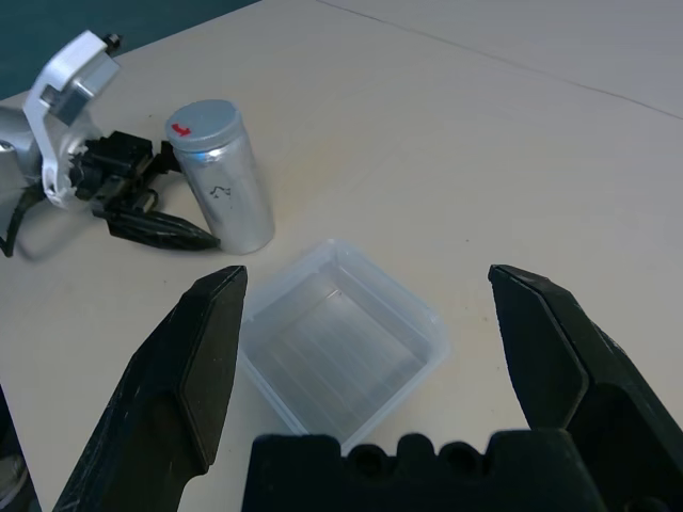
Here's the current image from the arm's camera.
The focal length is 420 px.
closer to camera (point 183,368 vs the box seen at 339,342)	point 183,368
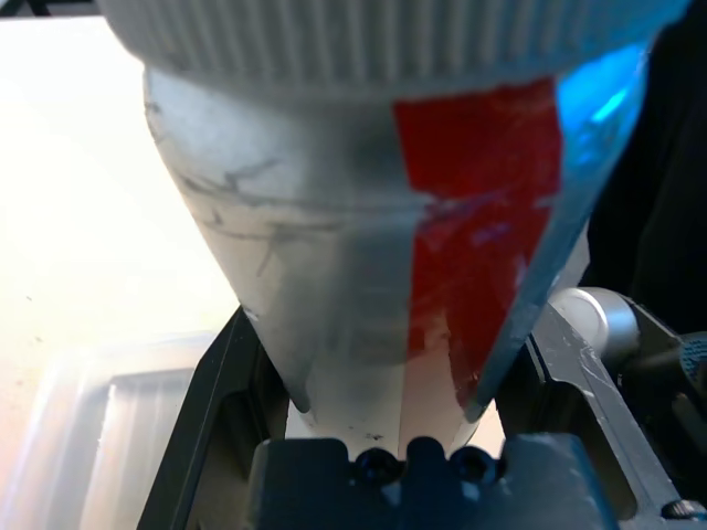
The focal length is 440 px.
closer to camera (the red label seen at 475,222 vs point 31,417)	red label seen at 475,222
